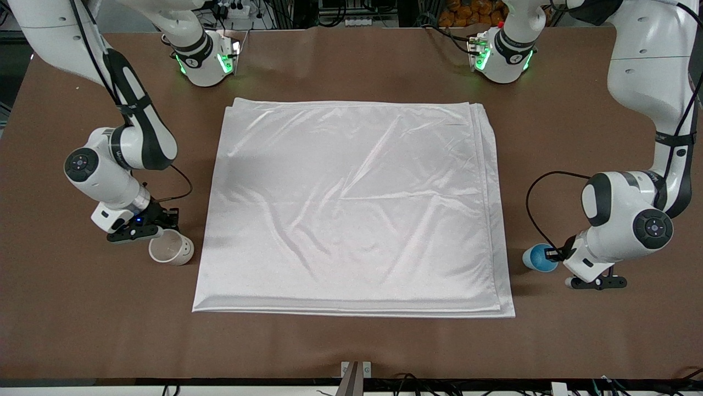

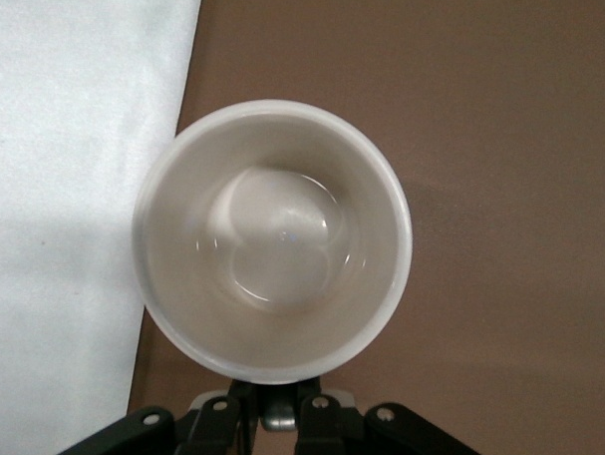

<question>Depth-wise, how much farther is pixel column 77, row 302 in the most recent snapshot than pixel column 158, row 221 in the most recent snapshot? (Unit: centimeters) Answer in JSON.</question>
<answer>{"estimate_cm": 7.2}</answer>
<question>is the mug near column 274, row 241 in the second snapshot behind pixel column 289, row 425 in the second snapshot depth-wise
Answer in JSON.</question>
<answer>{"estimate": true}</answer>
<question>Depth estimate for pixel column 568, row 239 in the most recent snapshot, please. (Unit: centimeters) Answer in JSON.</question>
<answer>{"estimate_cm": 21.2}</answer>
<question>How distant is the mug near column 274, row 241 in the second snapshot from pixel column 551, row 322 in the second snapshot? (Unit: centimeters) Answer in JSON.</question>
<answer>{"estimate_cm": 16.1}</answer>
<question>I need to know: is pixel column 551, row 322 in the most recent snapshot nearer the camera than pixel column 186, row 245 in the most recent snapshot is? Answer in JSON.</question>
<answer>{"estimate": false}</answer>
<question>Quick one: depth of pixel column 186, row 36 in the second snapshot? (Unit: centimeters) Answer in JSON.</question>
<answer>{"estimate_cm": 21.3}</answer>
